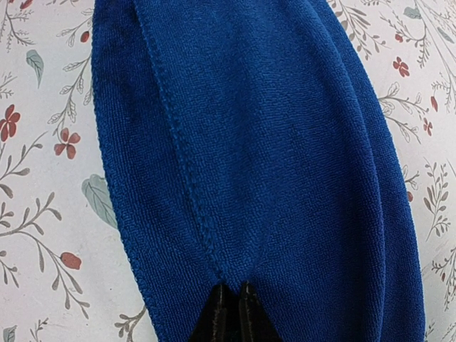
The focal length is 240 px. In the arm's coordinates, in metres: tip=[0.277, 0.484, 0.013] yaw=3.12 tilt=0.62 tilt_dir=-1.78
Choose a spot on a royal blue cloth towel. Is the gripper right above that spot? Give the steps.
Royal blue cloth towel: at (252, 167)
Going straight down, the gripper lands at: (232, 293)
Offset right in the picture ~ 0.010 m
Offset up in the picture ~ 0.053 m
Picture right, in the arm's axes = (cos(yaw), sin(yaw)) = (cos(3.12), sin(3.12)) = (-1.000, 0.022)
Picture up, in the arm's axes = (-sin(yaw), cos(yaw)) = (-0.022, -1.000)
Move = offset right * picture right + offset up * picture up = 0.010 * (-1.000, 0.022) + 0.053 * (-0.022, -1.000) = (-0.011, -0.053) m
Goal = tip + move = (0.277, 0.484) + (-0.011, -0.053) = (0.266, 0.431) m
Length of the move = sqrt((-0.011)**2 + (-0.053)**2) = 0.054 m
Lined up (within 0.02 m)? 0.054 >= 0.02, so no
